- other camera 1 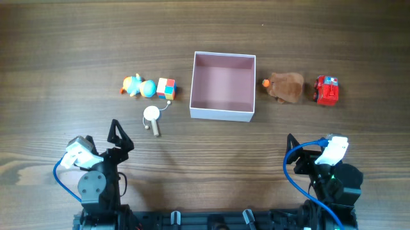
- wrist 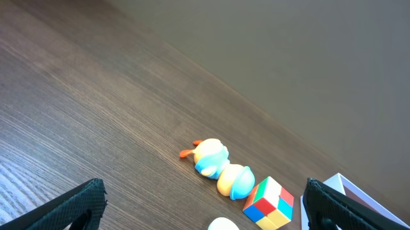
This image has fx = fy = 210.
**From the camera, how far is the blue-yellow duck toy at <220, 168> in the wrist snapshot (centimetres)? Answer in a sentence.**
From the lens, the blue-yellow duck toy at <220, 168> in the wrist snapshot is about 31 cm away.

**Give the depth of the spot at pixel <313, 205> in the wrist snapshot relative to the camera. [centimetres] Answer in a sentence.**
In camera coordinates, the spot at pixel <313, 205> in the wrist snapshot has a depth of 9 cm.

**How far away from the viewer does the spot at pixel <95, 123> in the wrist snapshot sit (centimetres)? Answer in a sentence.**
From where the picture was taken, the spot at pixel <95, 123> in the wrist snapshot is about 29 cm away.

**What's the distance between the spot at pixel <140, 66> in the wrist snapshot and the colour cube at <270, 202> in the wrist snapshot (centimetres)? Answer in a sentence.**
The distance from the spot at pixel <140, 66> in the wrist snapshot to the colour cube at <270, 202> in the wrist snapshot is 37 cm.

